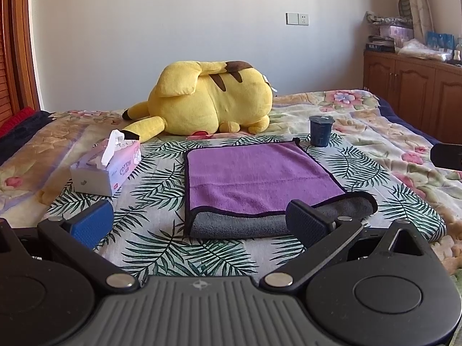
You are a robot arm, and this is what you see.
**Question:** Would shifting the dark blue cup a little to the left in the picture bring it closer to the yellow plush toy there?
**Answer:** yes

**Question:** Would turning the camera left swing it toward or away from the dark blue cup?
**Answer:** away from

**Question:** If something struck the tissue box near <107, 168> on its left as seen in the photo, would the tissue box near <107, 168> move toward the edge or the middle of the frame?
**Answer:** the middle

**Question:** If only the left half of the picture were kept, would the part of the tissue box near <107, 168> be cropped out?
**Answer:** no

